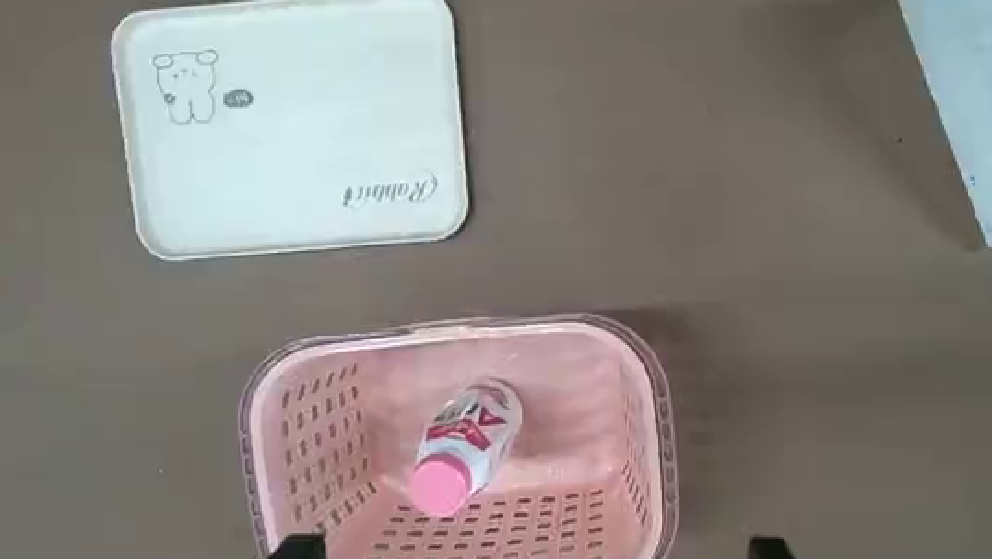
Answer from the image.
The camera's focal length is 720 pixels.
| sideways and up-down fingertip shift to the basket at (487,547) | Left 7 cm, down 19 cm |
| forward reach from the fingertips to the basket | 40 cm |
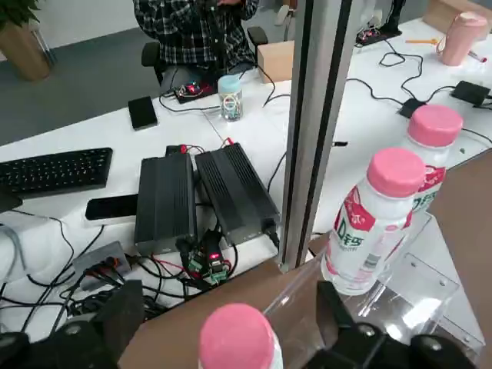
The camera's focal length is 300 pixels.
| sideways and up-down fingertip shift to the metal post at (315,115) | Right 7 cm, up 10 cm |
| forward reach from the fingertips to the metal post at (315,115) | 16 cm |
